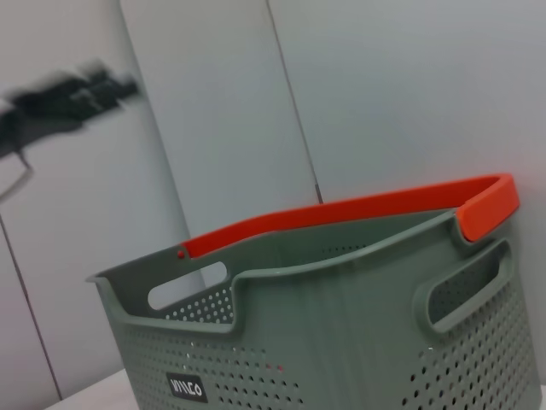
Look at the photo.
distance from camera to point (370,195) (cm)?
54.2
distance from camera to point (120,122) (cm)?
89.5
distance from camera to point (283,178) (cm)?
65.1
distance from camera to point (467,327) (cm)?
34.2
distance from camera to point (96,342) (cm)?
85.4
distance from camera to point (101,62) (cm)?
87.4
